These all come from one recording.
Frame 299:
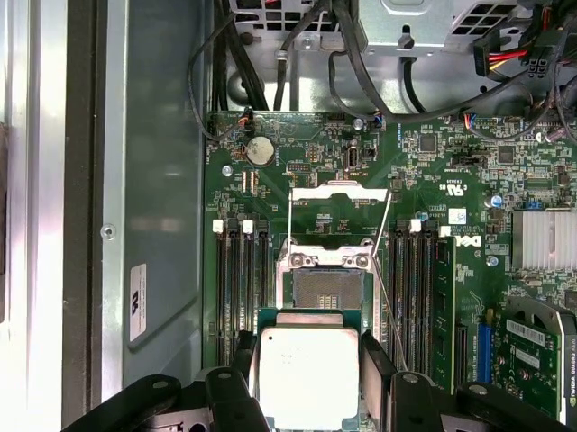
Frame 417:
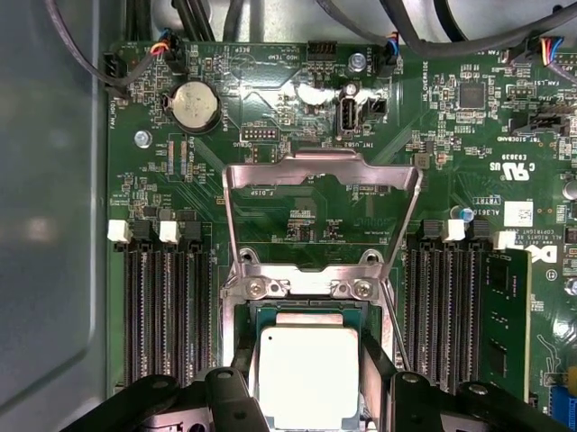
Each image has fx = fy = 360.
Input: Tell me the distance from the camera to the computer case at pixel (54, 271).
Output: Roughly 5.0 inches.
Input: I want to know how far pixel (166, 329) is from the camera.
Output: Roughly 6.2 inches.
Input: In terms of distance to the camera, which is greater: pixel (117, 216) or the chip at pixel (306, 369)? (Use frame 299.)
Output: The chip at pixel (306, 369).
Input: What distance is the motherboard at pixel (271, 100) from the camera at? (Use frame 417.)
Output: Roughly 6.2 inches.
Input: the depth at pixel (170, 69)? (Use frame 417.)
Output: Roughly 6.2 inches.
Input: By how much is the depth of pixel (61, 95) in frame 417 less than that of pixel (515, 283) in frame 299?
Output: 5.2 inches.
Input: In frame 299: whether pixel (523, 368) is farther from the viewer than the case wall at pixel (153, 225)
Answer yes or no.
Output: Yes.
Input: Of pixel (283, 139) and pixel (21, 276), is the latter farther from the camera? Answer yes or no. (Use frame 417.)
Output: No.
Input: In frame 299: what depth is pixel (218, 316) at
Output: Roughly 10.1 inches.
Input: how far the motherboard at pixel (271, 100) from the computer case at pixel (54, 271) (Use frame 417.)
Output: Roughly 4.3 inches.
